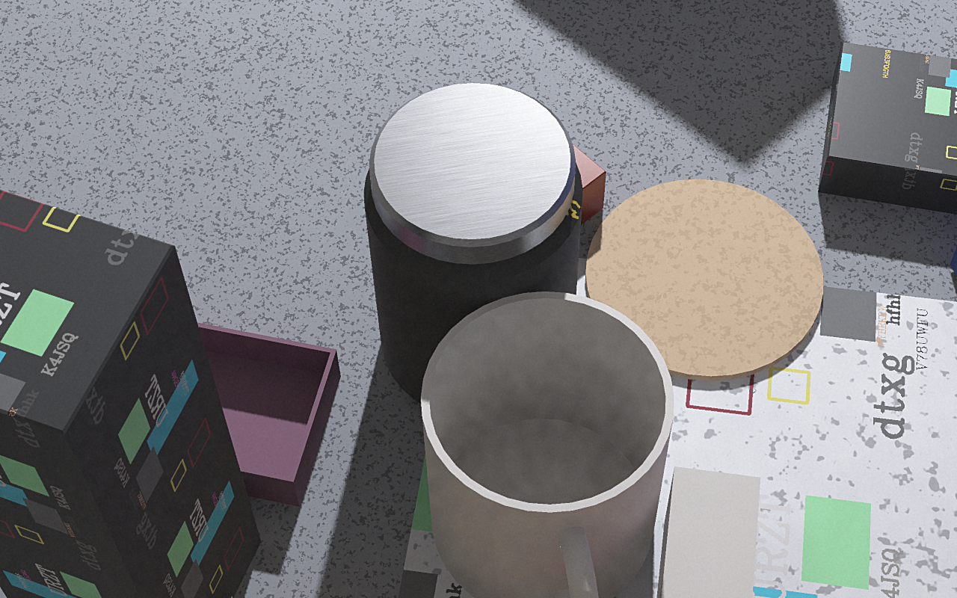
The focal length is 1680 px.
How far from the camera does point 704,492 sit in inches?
24.97

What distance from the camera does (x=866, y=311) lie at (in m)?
0.735

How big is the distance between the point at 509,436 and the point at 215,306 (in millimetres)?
147

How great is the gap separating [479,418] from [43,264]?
0.769 feet

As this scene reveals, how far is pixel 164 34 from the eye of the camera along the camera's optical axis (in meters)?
0.830

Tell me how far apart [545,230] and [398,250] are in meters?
0.055

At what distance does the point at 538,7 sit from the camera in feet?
2.743

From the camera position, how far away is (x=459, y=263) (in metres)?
0.611

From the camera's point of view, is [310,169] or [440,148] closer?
[440,148]

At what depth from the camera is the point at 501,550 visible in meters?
0.613

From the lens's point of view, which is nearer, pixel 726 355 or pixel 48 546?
pixel 48 546

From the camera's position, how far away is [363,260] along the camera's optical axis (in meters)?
0.755

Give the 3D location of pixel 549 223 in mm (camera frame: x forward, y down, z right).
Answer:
(611, -27, 26)

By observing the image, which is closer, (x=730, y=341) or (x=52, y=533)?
(x=52, y=533)

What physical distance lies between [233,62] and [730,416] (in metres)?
0.301

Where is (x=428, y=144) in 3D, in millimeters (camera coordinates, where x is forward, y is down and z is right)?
(624, -57, -18)

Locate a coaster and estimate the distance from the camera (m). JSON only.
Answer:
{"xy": [708, 276], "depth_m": 0.741}

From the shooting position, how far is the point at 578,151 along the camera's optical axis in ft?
2.464
